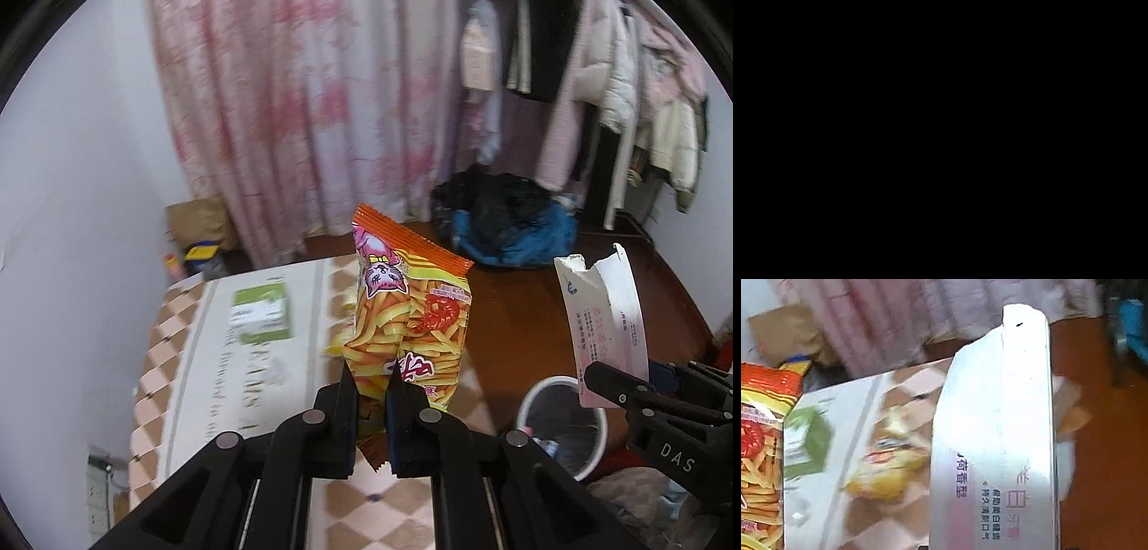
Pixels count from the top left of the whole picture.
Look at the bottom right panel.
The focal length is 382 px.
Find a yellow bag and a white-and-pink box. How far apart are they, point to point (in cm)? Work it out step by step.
Yellow bag: pixel (890, 461), depth ≈ 40.5 cm
White-and-pink box: pixel (994, 486), depth ≈ 10.1 cm
Gap across the image ≈ 11.7 cm
Depth gap = 40.5 − 10.1 = 30.4 cm
Straight-line distance = √(gap across the image² + depth gap²) = √(11.7² + 30.4²) = 32.6 cm
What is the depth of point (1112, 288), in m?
1.024
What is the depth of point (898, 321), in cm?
110.8
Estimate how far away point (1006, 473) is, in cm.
10.1
